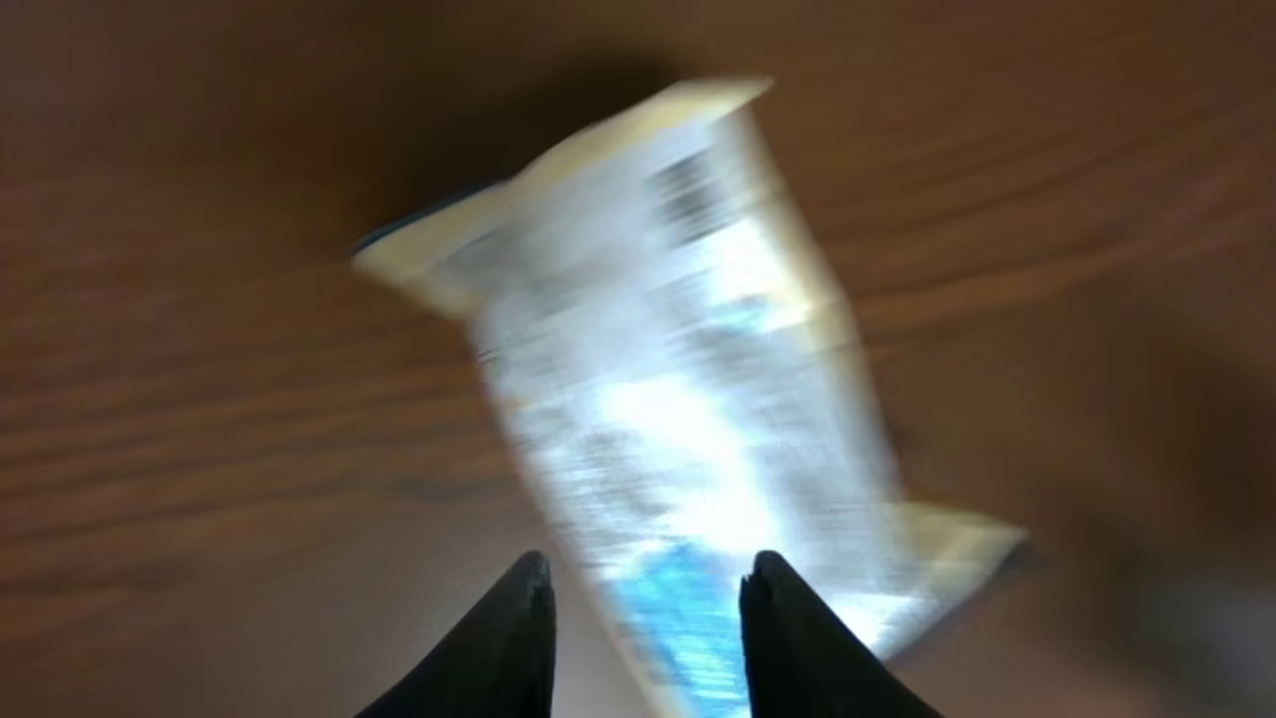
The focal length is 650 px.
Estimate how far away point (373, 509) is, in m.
0.219
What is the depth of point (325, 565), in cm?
21.5
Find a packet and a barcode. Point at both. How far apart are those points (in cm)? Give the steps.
Packet: at (627, 272), depth ≈ 19.5 cm
Barcode: at (692, 208), depth ≈ 19.6 cm
Difference in the image plane ≈ 2.8 cm
Depth difference = 19.6 - 19.5 = 0.1 cm
Total distance = √(difference in the image plane² + depth difference²) = √(2.8² + 0.1²) = 2.8 cm
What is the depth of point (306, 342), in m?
0.217
